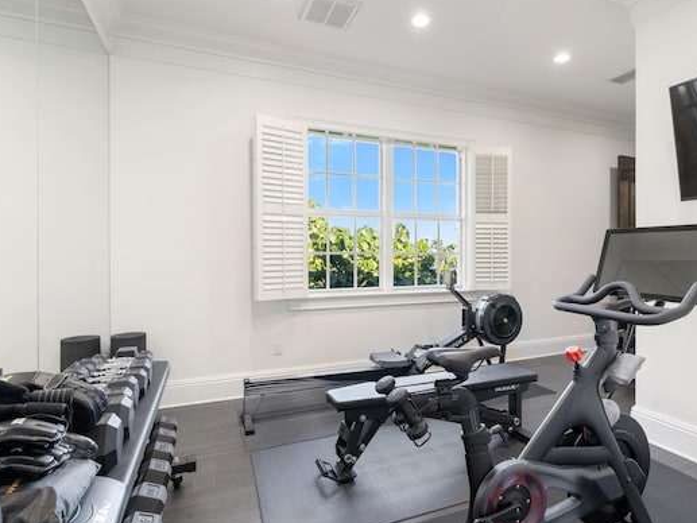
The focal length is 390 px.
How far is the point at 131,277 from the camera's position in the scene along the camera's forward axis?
137 inches

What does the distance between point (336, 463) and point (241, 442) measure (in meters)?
0.81

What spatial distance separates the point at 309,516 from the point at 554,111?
16.9ft

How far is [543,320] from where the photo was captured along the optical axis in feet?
16.0

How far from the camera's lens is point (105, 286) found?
11.1 ft

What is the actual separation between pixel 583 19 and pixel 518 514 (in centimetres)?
365

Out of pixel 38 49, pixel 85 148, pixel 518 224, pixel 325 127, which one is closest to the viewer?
pixel 38 49

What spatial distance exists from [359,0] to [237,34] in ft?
3.89

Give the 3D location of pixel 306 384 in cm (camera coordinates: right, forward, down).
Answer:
(-36, 356, 109)

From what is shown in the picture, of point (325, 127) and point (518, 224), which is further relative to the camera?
point (518, 224)

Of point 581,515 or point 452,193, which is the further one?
point 452,193

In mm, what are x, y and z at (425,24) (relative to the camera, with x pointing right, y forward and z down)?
(659, 3281, -2007)

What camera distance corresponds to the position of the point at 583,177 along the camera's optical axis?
507 centimetres

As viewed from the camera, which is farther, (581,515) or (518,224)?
(518,224)

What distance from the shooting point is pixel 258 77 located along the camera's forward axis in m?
3.77

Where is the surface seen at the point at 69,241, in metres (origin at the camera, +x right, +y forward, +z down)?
(-1.90, 2.88, -0.14)

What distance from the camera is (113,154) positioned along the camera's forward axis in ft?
11.3

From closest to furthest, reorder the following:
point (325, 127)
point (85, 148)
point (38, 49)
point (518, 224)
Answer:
point (38, 49), point (85, 148), point (325, 127), point (518, 224)

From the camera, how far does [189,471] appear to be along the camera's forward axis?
2328 millimetres

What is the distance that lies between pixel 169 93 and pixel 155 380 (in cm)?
246

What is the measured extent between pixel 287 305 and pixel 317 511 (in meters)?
2.05

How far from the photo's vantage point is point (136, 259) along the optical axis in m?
3.49

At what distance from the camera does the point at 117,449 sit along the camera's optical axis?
1.57m
